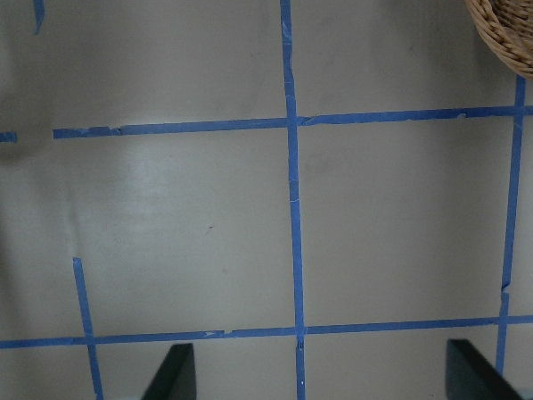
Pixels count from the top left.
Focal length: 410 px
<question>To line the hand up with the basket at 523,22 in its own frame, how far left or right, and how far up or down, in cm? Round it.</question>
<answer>22cm to the right and 21cm up</answer>
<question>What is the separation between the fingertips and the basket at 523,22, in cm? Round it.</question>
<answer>39cm</answer>
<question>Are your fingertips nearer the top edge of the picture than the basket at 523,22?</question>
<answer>no</answer>
